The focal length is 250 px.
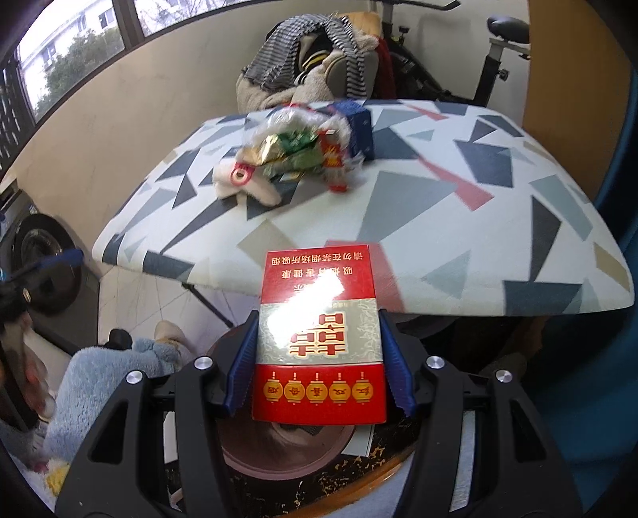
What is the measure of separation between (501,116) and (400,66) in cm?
69.8

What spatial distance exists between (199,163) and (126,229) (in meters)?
0.215

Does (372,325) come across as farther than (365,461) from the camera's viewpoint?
No

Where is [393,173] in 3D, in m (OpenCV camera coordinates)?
(0.101, -0.111, 0.309)

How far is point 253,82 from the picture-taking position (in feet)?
2.807

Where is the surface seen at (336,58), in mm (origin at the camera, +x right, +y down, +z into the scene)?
(56, -652, 618)

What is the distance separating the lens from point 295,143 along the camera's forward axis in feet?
0.898

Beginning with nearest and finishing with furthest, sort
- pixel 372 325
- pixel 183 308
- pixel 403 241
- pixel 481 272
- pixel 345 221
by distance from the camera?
pixel 372 325
pixel 481 272
pixel 403 241
pixel 345 221
pixel 183 308

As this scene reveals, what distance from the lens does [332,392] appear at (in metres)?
0.088

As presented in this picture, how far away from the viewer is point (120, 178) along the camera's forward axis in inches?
35.62

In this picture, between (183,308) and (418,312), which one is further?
(183,308)

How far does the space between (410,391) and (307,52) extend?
1029 mm

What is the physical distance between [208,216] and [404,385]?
33.4cm

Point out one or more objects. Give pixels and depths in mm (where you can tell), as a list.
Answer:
- red cigarette box (319,342): 101 mm
- bin (287,454)
- washing machine (36,255)

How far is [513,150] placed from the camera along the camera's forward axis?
316mm

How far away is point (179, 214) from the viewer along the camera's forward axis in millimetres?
353

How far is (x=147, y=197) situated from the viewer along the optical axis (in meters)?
0.434

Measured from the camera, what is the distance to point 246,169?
291 mm
